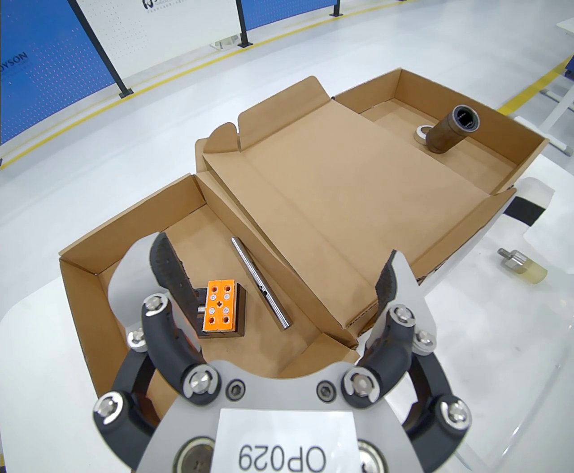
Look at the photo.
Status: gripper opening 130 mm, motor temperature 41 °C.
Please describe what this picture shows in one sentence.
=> The picture shows an open two-fingered gripper above cardboard boxes on a white table, with an orange-topped block, a metal rod and a dark cylindrical part among the items in view.
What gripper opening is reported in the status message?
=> 130 mm
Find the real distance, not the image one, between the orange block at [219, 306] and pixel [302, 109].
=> ~35.2 centimetres
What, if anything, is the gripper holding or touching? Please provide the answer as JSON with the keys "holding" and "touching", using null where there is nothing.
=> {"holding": null, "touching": null}
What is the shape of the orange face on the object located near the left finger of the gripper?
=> Rectangular
